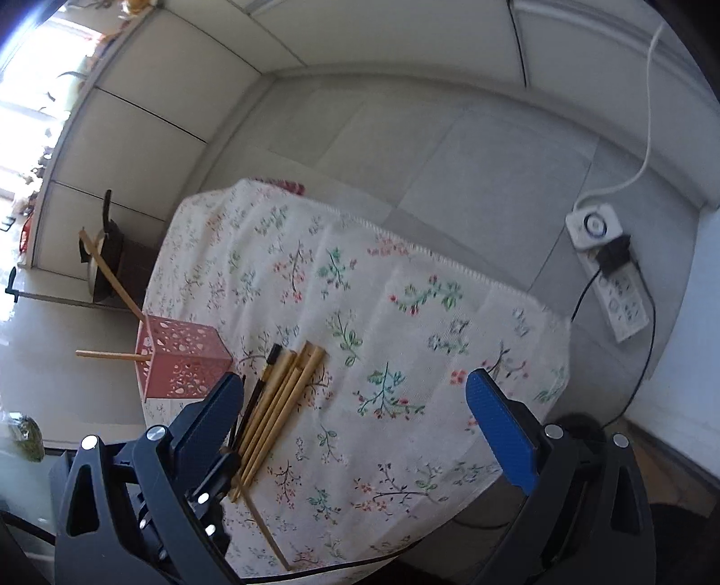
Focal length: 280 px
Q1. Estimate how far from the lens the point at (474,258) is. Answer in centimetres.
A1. Roughly 43.9 cm.

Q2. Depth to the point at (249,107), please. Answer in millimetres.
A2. Somewhere near 996 mm.

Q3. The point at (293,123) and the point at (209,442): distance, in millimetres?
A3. They're about 985 mm apart.

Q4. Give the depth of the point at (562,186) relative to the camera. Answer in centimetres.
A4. It's roughly 36.3 cm from the lens.

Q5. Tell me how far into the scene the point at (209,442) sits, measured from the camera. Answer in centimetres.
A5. Roughly 7.7 cm.

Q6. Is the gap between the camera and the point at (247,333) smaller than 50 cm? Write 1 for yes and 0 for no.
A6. 1

